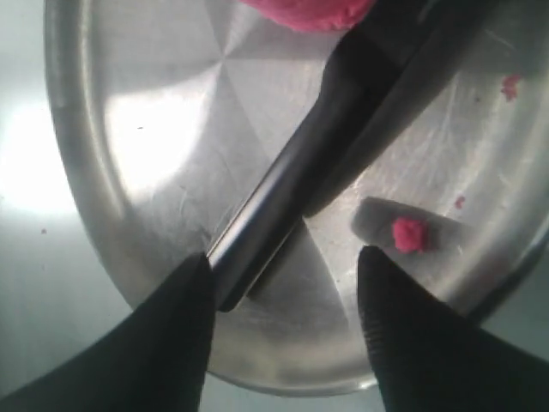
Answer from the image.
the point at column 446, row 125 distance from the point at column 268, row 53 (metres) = 0.08
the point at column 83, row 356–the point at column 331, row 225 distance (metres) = 0.11
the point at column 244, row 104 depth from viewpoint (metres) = 0.18
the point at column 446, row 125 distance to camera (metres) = 0.13
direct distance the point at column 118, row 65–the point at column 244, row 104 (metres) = 0.10
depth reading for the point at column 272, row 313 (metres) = 0.18
